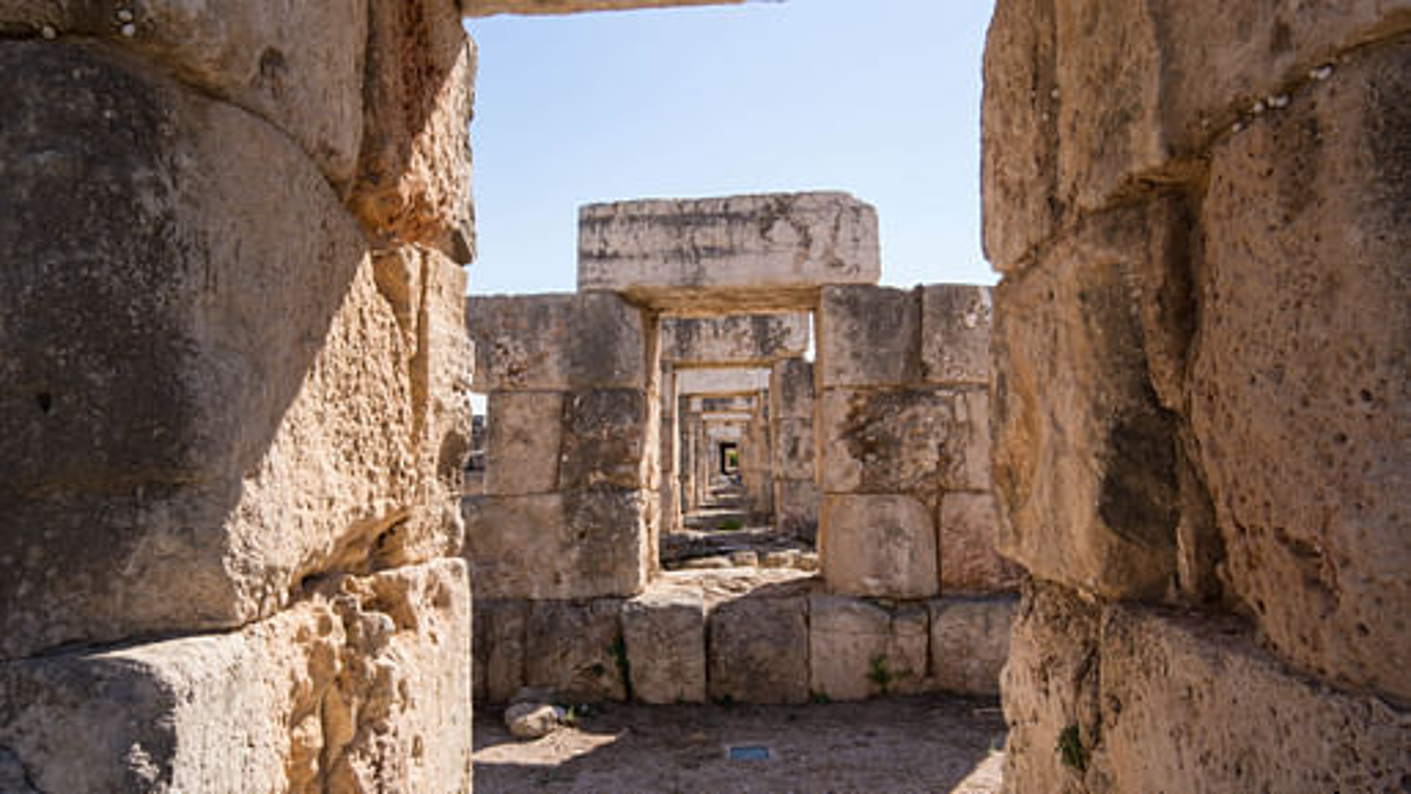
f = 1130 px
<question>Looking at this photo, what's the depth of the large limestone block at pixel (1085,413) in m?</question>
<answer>Maybe 2.19 m.</answer>
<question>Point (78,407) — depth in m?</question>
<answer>1.74 m, roughly.</answer>
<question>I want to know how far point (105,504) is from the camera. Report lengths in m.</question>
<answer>It's about 1.76 m away.</answer>
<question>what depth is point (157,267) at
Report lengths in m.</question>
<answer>1.77 m, roughly.</answer>
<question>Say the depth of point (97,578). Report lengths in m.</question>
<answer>Its depth is about 1.75 m.</answer>
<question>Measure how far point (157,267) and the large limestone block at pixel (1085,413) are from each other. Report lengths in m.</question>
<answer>Around 1.66 m.</answer>
